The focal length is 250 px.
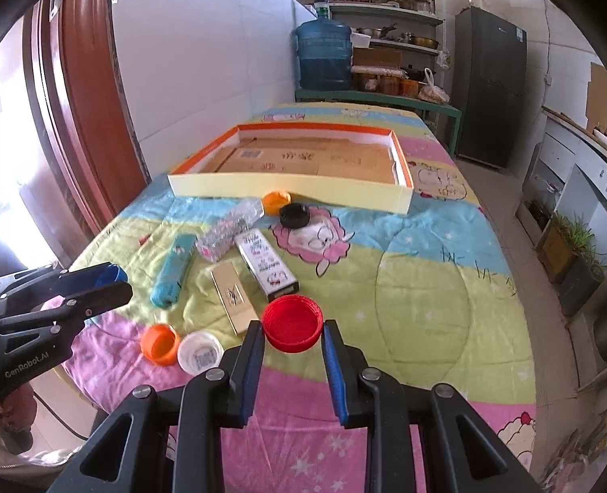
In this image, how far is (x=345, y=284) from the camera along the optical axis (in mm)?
186

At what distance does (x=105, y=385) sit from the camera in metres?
0.116

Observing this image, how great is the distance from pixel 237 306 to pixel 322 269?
0.242ft

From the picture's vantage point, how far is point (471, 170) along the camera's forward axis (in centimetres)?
160.9

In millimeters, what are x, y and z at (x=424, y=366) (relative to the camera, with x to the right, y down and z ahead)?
(80, 77, 132)

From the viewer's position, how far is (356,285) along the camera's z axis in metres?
0.185

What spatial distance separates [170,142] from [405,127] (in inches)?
21.19

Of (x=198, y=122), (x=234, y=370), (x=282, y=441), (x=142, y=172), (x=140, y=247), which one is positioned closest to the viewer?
(x=234, y=370)

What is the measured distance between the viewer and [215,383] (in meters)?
0.064

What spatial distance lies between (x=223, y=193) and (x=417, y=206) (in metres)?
0.233

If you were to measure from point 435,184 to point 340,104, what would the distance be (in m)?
0.609

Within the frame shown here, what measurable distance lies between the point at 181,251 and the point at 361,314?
0.546 ft

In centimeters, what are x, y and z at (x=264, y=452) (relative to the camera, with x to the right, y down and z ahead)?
(-2.1, 11.2, 9.8)

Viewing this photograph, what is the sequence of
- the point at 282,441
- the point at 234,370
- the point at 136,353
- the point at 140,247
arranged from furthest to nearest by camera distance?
the point at 140,247 → the point at 136,353 → the point at 282,441 → the point at 234,370

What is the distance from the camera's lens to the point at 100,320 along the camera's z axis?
0.159 metres

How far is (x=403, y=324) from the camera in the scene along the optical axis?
0.157 m

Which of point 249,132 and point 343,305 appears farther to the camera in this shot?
point 249,132

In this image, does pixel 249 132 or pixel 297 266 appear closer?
pixel 297 266

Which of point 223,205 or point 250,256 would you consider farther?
point 223,205

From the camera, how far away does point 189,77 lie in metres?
0.376

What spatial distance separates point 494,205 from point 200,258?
1.716 m

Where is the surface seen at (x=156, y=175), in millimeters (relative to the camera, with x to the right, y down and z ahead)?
(-254, -129, 364)

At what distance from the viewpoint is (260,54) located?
2.061ft
